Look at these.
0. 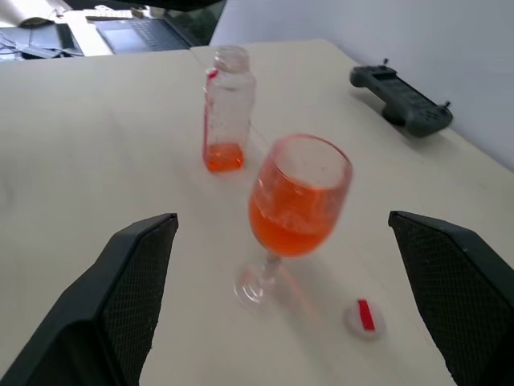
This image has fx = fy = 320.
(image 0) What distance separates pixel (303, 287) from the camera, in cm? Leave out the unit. 33.1
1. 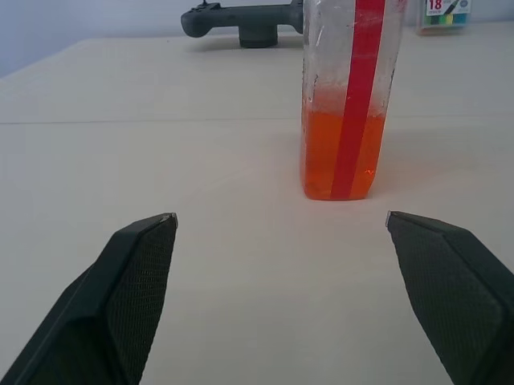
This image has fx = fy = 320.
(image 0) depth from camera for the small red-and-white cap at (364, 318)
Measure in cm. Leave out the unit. 30.4
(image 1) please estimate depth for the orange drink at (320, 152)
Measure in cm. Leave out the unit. 17.7
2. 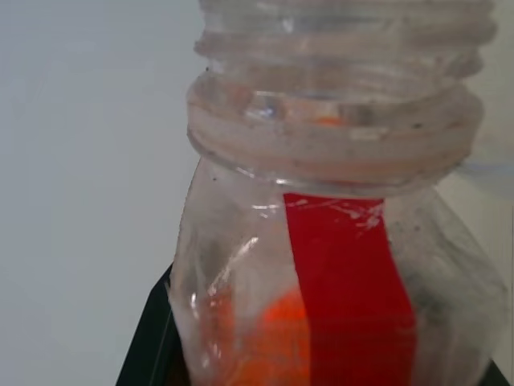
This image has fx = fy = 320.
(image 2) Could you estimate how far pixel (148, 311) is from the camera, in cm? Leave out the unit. 6.7
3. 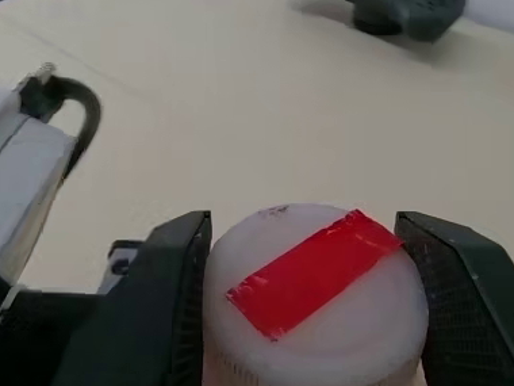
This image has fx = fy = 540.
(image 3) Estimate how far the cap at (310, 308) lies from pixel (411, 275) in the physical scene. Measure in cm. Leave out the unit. 1.8
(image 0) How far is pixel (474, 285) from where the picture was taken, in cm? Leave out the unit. 6.6
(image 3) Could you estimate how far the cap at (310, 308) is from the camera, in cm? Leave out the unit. 8.1
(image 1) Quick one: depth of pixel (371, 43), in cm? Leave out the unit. 14.4
